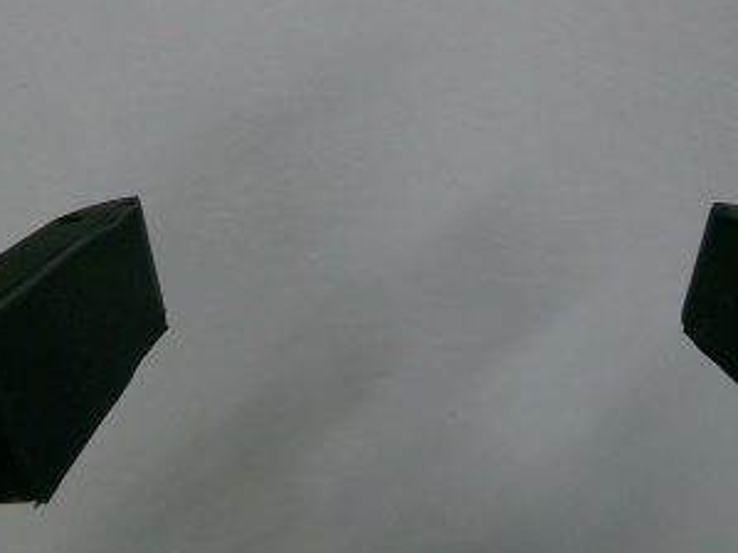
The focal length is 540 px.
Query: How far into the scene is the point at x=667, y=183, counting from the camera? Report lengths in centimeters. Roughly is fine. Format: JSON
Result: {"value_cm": 18}
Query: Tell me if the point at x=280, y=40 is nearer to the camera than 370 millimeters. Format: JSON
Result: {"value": true}
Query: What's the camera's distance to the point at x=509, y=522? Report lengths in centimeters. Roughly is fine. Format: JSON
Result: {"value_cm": 14}
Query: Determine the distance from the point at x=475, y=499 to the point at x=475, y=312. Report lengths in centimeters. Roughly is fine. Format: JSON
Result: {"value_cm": 5}
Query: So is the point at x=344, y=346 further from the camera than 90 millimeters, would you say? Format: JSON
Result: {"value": true}
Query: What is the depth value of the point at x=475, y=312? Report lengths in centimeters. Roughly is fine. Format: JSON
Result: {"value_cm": 16}
